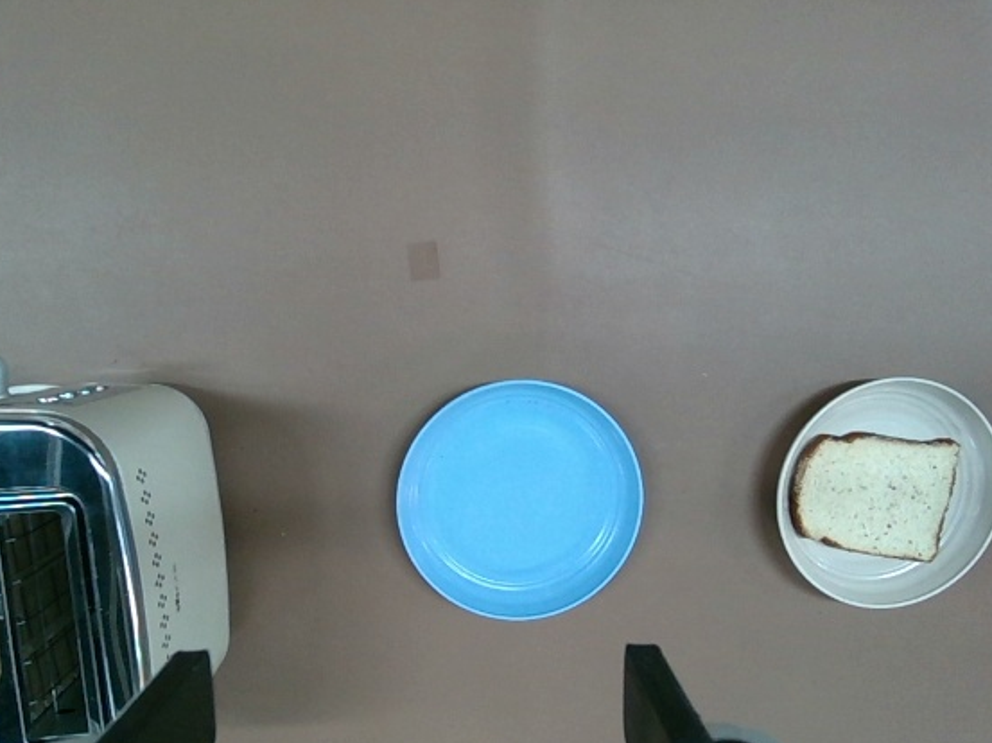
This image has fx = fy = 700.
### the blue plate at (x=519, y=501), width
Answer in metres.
I'd say 0.200 m.

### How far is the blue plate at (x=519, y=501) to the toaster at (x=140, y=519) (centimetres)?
approx 28.8 cm

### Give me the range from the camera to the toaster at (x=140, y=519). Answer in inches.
It's about 15.9 in away.

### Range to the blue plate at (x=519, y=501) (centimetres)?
Around 57.2 cm.

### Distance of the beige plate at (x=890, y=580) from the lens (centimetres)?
59.3 cm or so.

